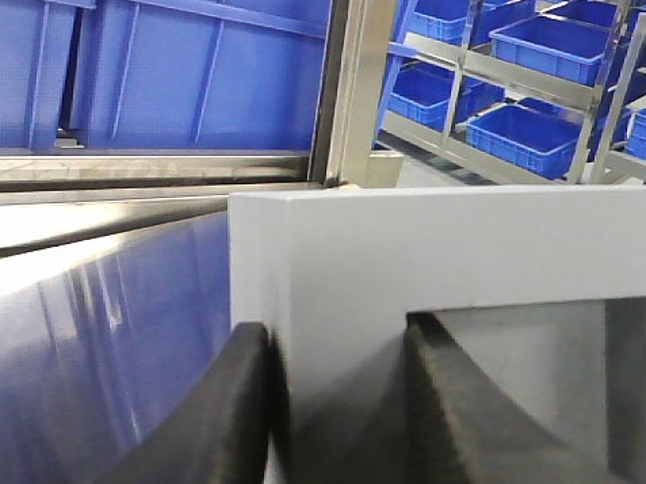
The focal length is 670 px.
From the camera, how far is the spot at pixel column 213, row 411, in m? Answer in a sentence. Measured from the camera, the spot at pixel column 213, row 411 is 0.089 metres away.
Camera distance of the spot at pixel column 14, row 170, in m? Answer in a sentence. The camera is separated from the spot at pixel column 14, row 170 by 0.606 metres.
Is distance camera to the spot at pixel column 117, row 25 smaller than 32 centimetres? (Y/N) N.
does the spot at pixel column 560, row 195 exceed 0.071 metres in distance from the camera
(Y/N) Y.
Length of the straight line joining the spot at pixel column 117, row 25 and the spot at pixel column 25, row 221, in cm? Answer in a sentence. In the real scene, the spot at pixel column 117, row 25 and the spot at pixel column 25, row 221 are separated by 21.1 centimetres, point to point.
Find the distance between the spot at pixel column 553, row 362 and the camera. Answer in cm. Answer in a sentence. The spot at pixel column 553, row 362 has a depth from the camera of 13.5 centimetres.
